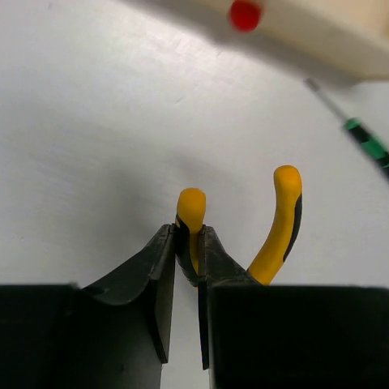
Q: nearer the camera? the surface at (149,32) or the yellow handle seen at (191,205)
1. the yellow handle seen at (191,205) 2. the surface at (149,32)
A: 1. the yellow handle seen at (191,205)
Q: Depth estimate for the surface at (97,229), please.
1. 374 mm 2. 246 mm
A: 2. 246 mm
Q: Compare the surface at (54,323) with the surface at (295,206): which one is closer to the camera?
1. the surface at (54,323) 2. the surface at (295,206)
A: 1. the surface at (54,323)
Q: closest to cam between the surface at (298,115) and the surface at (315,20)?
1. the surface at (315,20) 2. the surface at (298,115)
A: 1. the surface at (315,20)
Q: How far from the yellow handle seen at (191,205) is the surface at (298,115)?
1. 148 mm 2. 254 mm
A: 1. 148 mm
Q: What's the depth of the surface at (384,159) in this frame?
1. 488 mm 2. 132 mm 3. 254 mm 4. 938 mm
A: 3. 254 mm
